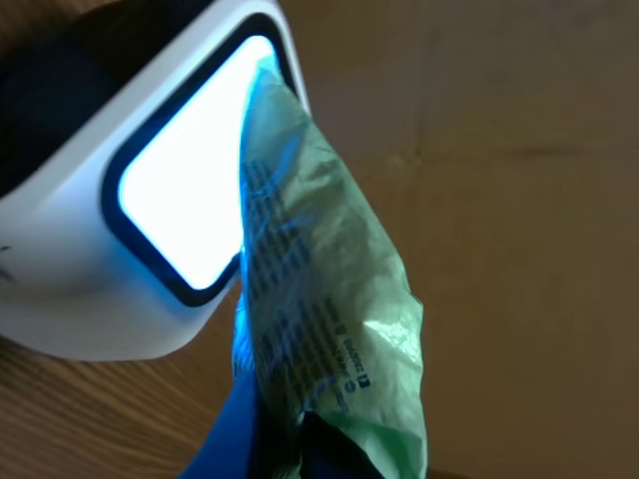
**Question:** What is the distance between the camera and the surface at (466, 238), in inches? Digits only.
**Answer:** 11.4

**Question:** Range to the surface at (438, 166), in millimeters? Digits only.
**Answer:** 252

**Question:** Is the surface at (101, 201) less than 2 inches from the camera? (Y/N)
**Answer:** N

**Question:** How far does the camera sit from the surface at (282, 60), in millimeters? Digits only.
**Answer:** 135

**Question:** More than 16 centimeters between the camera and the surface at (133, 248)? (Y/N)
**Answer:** N

